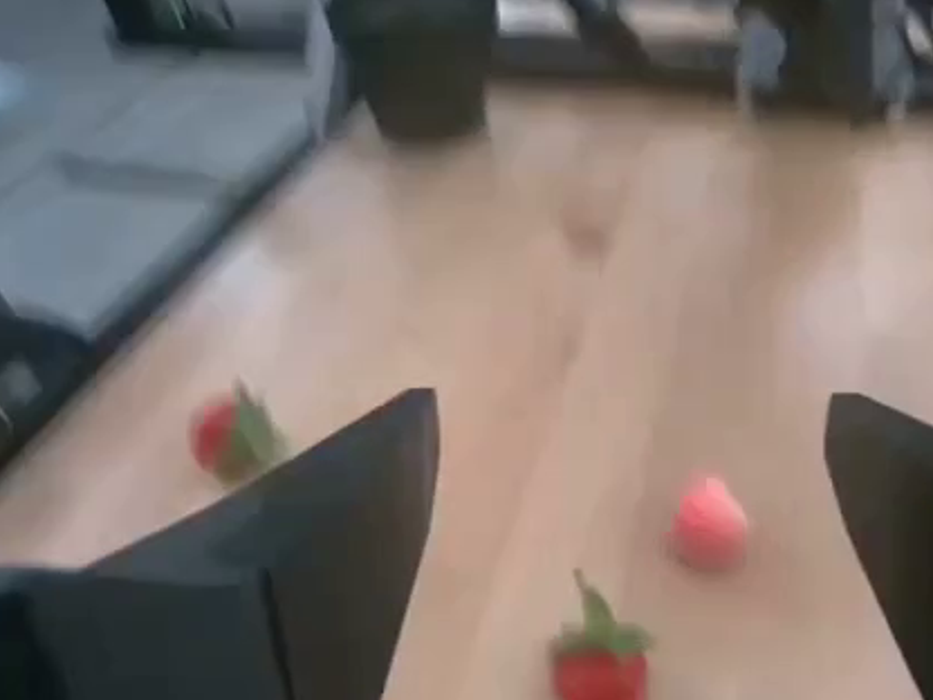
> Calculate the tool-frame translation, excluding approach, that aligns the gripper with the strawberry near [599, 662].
right: 0.1 in, down: 5.0 in
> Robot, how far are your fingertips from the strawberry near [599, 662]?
5.9 in
